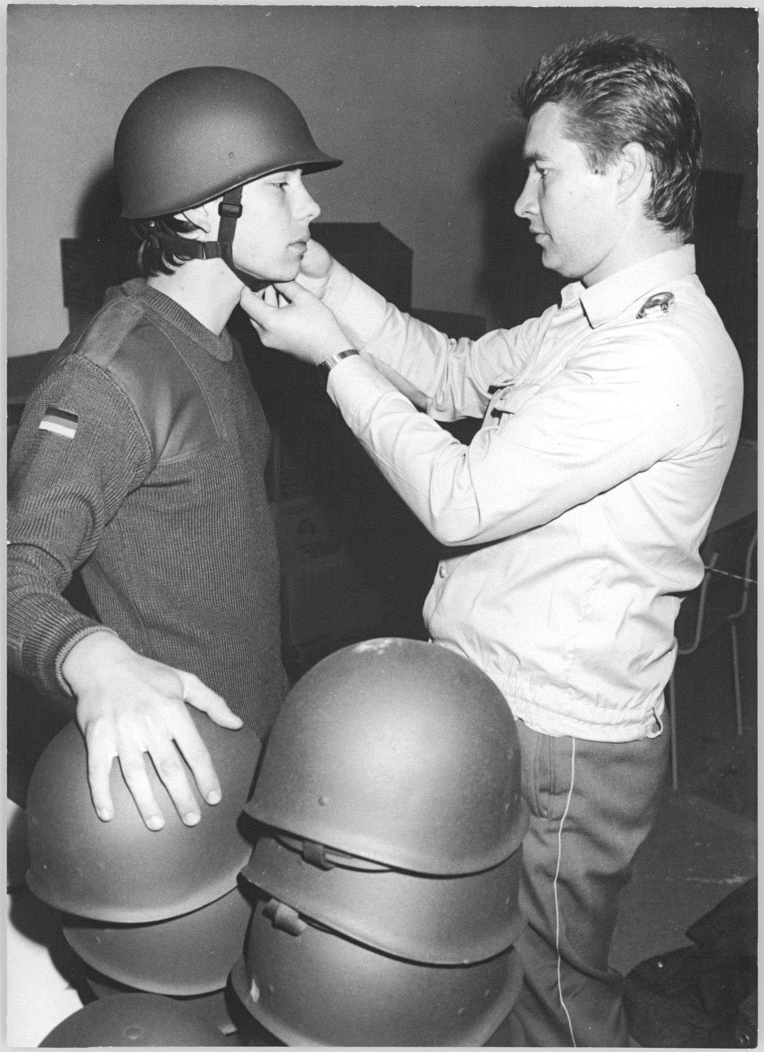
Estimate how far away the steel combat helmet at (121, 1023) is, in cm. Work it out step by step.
Opposite edges: (38, 1045), (228, 1042)
Actual span ≈ 20.1 cm
Apparent span = √((228 − 38)² + (1045 − 1042)²) = 190 px
Focal length ≈ 930 px
Depth = focal length × actual span / apparent span = 930 × 20.1 / 190 = 98.4 cm
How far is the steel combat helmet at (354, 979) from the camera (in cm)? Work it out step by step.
Opposite edges: (235, 965), (506, 1018)
Actual span ≈ 28.7 cm
Apparent span = √((506 − 235)² + (1018 − 965)²) = 276 px
Depth = focal length × actual span / apparent span = 930 × 28.7 / 276 = 96.7 cm
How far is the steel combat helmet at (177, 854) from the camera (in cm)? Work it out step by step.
Opposite edges: (26, 800), (247, 800)
Actual span ≈ 24.8 cm
Apparent span = 247 − 26 = 221 px
Depth = focal length × actual span / apparent span = 930 × 24.8 / 221 = 104.4 cm
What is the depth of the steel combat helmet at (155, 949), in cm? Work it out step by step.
Opposite edges: (65, 939), (251, 910)
Actual span ≈ 21.9 cm
Apparent span = √((251 − 65)² + (939 − 910)²) = 188 px
Depth = focal length × actual span / apparent span = 930 × 21.9 / 188 = 108.3 cm
